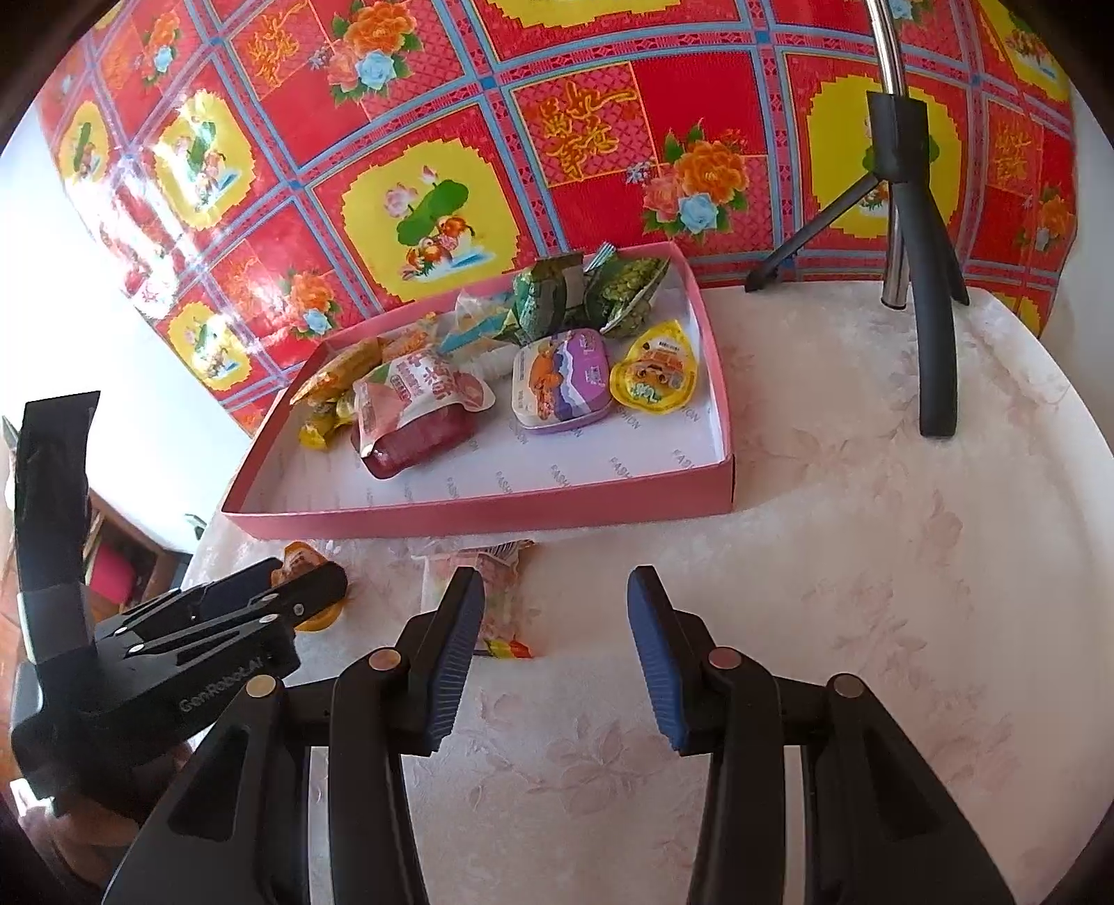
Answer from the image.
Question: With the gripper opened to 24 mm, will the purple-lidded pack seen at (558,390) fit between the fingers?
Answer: No.

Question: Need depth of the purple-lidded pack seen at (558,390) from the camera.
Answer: I'd estimate 0.190 m.

